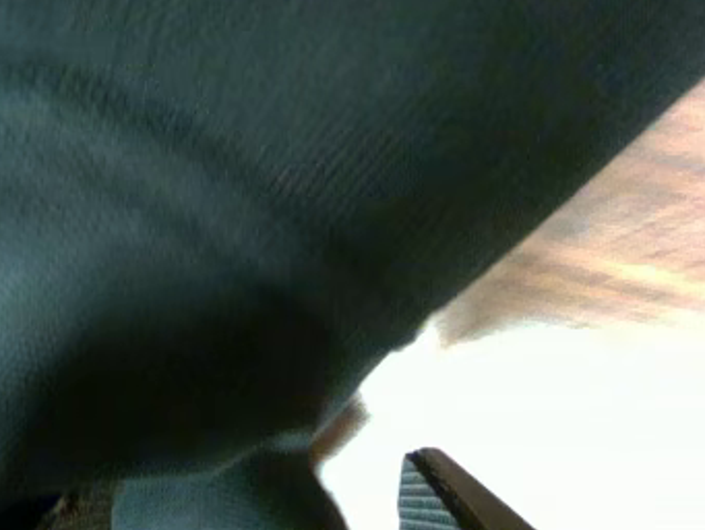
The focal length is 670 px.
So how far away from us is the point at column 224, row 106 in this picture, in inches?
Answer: 3 in
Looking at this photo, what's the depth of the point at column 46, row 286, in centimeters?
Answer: 9 cm
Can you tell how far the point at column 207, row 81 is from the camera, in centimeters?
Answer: 8 cm
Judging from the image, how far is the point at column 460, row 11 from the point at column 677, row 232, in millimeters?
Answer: 43 mm
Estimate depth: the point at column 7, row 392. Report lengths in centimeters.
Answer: 9 cm
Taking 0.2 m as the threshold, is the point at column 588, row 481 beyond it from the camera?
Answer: No
